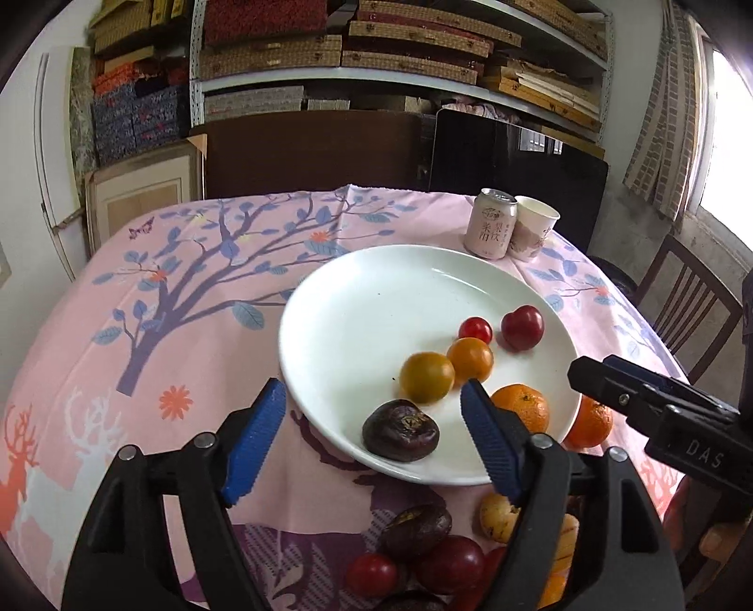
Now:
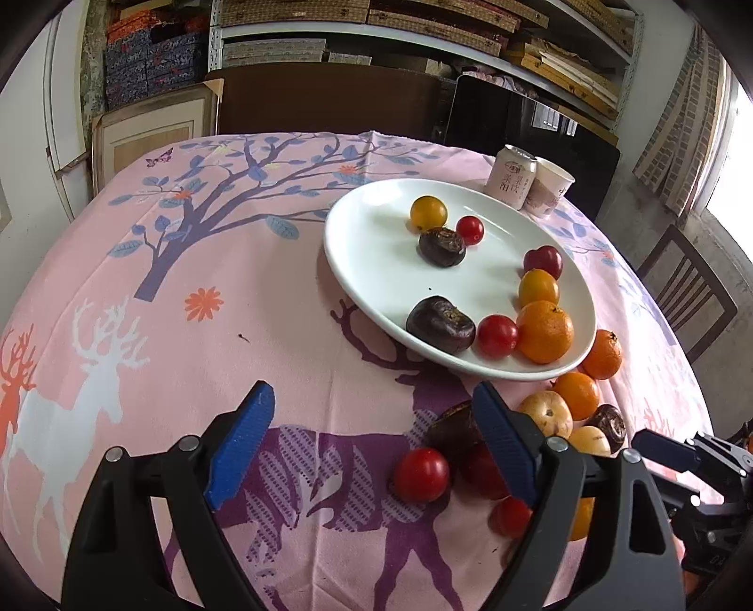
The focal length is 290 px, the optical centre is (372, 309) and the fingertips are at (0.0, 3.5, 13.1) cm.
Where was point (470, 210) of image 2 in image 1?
[443, 274]
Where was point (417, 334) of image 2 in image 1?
[370, 446]
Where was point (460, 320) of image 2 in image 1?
[420, 426]
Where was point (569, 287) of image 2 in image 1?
[551, 350]
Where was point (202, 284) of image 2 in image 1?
[173, 381]
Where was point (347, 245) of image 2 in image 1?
[303, 341]
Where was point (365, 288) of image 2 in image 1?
[323, 388]
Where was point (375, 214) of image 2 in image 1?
[335, 299]
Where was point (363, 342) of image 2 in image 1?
[322, 443]
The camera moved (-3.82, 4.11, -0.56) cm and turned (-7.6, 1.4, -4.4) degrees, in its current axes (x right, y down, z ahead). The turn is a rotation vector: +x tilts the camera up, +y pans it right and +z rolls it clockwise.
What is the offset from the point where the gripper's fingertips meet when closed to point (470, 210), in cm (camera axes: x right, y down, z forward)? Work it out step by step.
Same point in image 1: (443, 274)
Lens distortion: too large to triangulate
Depth by eye ≈ 31.8 cm
Right of the camera ≈ 11.6 cm
Down from the camera ≈ -11.8 cm
From the fingertips = (right, down, depth) − fingertips = (11.6, -11.8, 31.8) − (0.0, 3.5, 13.1) = (11.6, -15.3, 18.7) cm
Is that point where the fingertips would close? no
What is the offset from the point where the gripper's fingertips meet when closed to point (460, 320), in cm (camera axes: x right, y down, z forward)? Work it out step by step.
Same point in image 1: (420, 426)
Lens distortion: too large to triangulate
Depth by eye ≈ 18.0 cm
Right of the camera = (x − centre x) × depth ÷ focal length = (460 − 372) × 18.0 ÷ 290 = 5.5 cm
Down from the camera = (y − centre y) × depth ÷ focal length = (320 − 309) × 18.0 ÷ 290 = 0.7 cm
From the fingertips = (right, down, depth) − fingertips = (5.5, 0.7, 18.0) − (0.0, 3.5, 13.1) = (5.5, -2.8, 4.9) cm
Is that point where the fingertips would close? no
